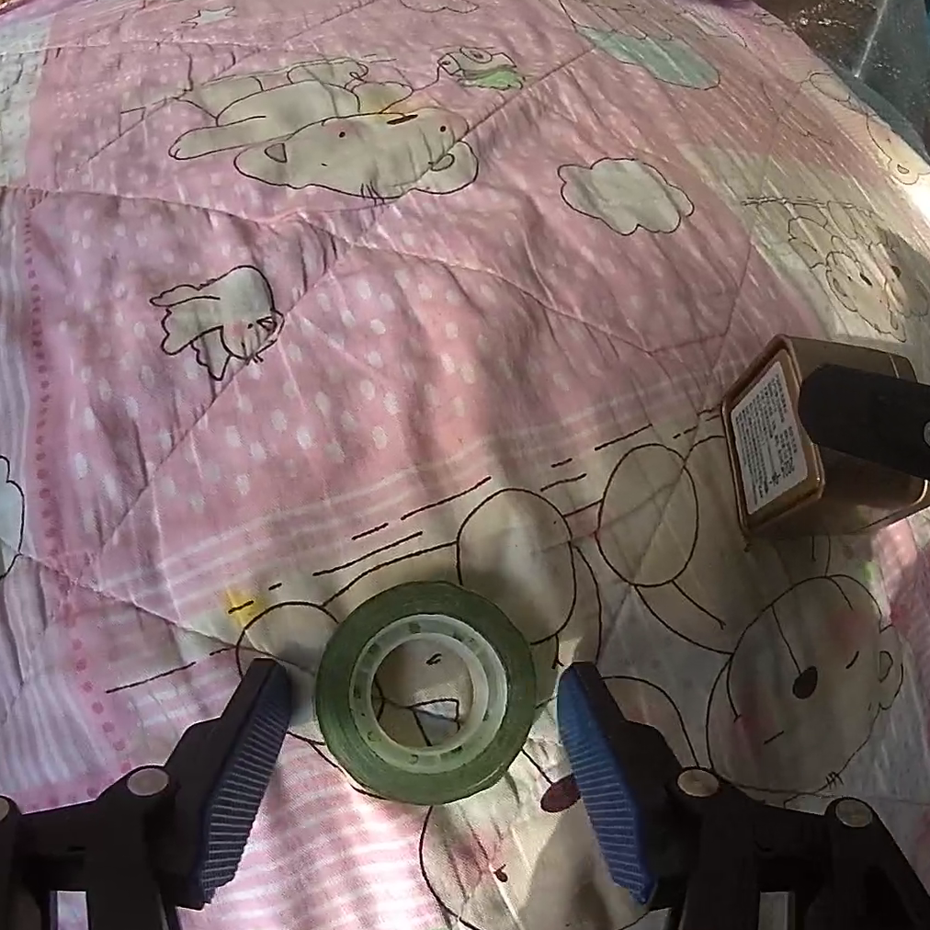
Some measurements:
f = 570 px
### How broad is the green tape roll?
49 millimeters

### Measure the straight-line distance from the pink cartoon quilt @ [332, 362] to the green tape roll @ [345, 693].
83 millimeters

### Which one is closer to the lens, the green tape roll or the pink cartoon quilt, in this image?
The green tape roll

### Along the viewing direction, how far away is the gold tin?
130 millimeters

